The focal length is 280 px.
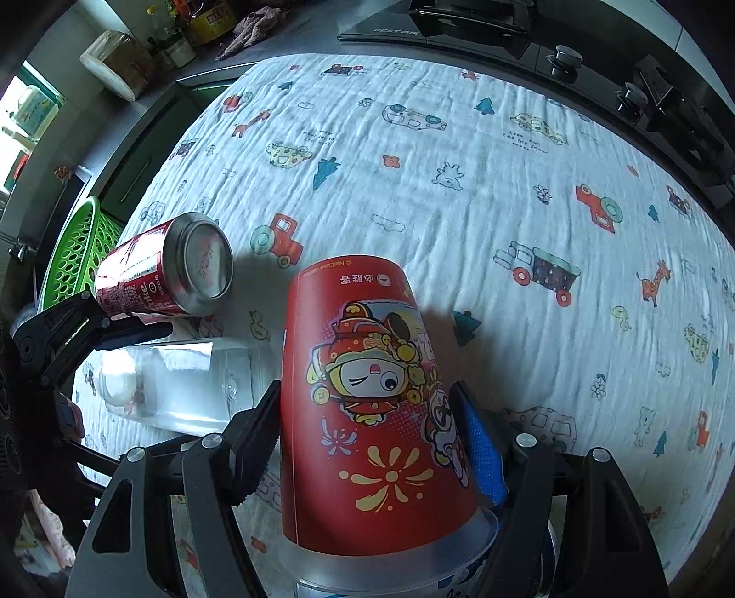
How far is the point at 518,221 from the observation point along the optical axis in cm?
15.2

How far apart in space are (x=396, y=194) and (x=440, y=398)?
13.1cm

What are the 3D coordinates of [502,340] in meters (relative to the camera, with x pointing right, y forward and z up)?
(0.073, 0.140, -0.014)

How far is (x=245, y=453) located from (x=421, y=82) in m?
0.299

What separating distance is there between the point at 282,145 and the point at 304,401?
0.699ft

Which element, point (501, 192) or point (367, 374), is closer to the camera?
point (367, 374)

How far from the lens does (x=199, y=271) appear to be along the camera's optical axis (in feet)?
0.452

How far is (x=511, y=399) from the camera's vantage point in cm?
13.2

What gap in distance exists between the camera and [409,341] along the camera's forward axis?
96 millimetres

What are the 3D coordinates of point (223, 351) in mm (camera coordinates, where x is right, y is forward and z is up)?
(-95, 169, -25)

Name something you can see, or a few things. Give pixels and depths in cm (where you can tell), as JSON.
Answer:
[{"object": "red cartoon-printed cup", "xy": [367, 391], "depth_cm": 8.2}, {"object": "green perforated basket", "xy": [77, 257]}]

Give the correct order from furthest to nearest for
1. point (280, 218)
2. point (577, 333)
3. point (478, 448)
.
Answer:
1. point (280, 218)
2. point (577, 333)
3. point (478, 448)

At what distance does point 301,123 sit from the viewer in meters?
0.205

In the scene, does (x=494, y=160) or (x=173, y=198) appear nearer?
(x=494, y=160)

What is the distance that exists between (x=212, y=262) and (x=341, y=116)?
16.2cm

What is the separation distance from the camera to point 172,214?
0.212 m

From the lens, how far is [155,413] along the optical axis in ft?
0.564

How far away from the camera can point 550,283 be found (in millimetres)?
140
